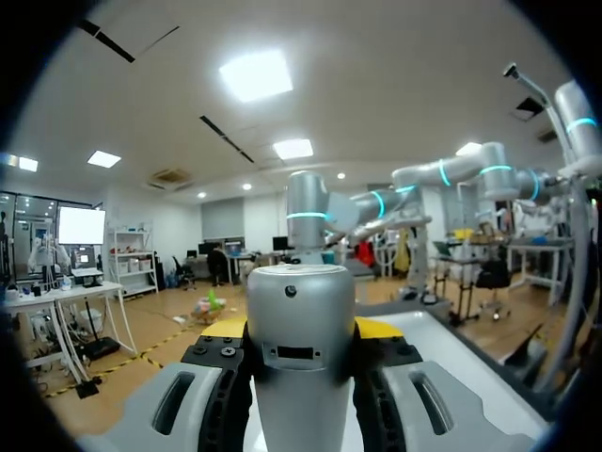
The surface at (208,124) lies at a distance from the surface at (453,258) of about 3.38 m.
The direct distance between the surface at (415,107) and the surface at (381,198) works out to 2.31 m.
The distance of the surface at (222,185) from the surface at (265,121) is about 2.51 m.
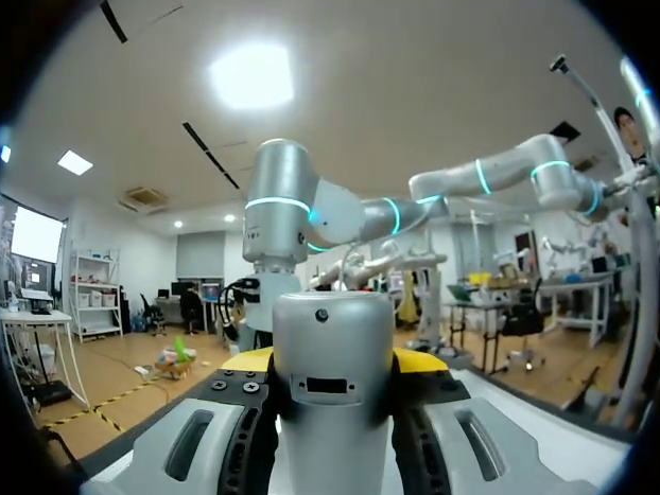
The surface at (196,262) lies at a distance from the surface at (419,379) of about 5.54 m.
The direct distance between the surface at (277,122) and the surface at (315,226) works out to 2.17 m.
The distance of the surface at (447,337) from the surface at (522,279) is about 2.03 m.
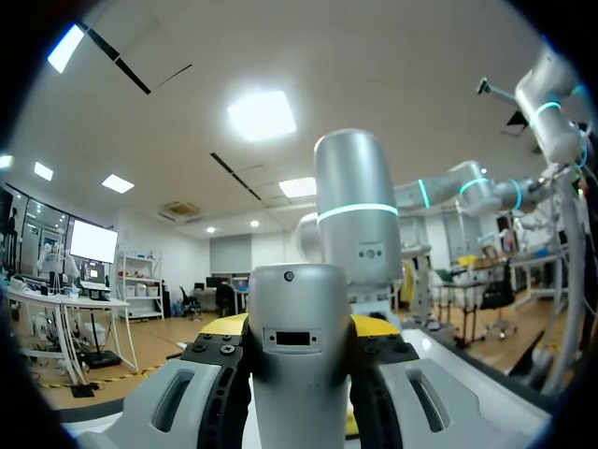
The surface at (213,131) lies at a distance from the surface at (193,108) of about 0.43 m.
The direct distance between the surface at (340,79) and the surface at (172,286) works out to 5.58 m.
The distance of the surface at (309,124) from the surface at (158,243) is about 4.60 m.
